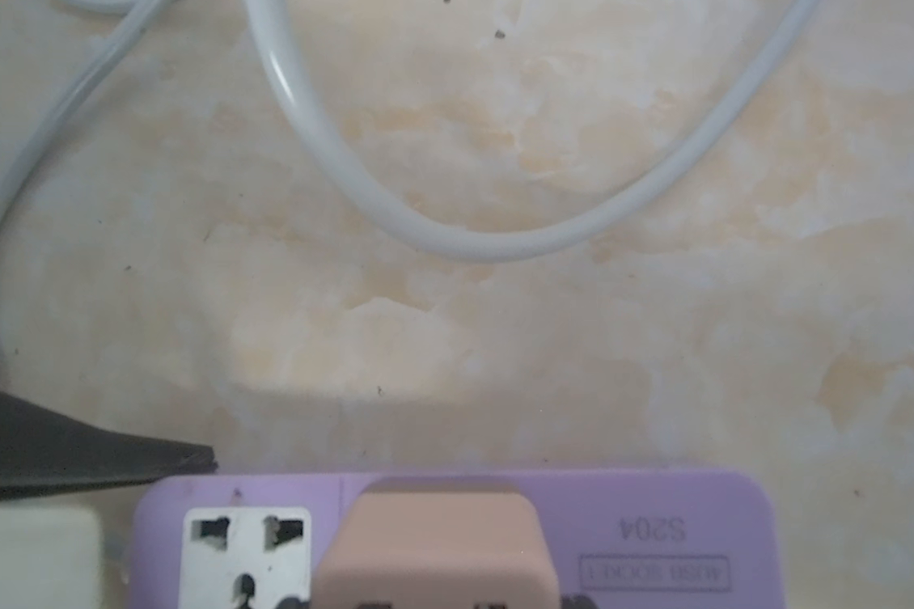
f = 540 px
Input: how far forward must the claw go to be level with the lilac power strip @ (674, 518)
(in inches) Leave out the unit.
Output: 0.8
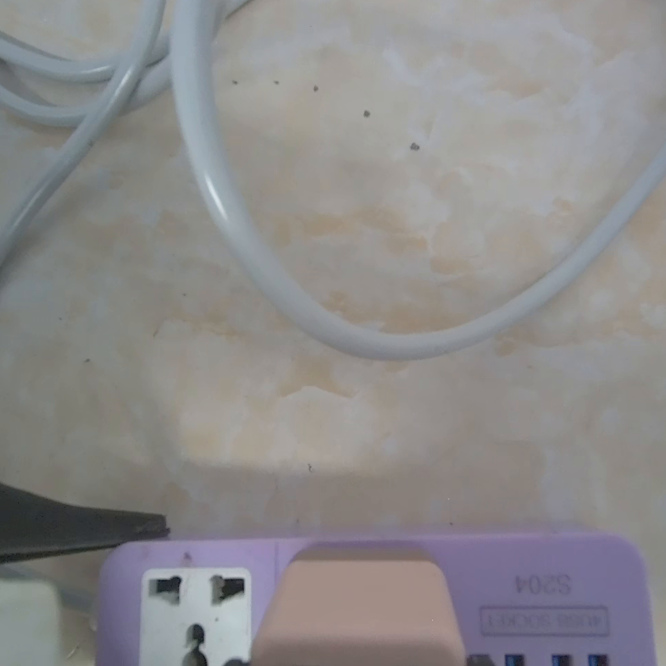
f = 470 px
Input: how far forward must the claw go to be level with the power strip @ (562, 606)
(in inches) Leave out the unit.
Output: 0.8
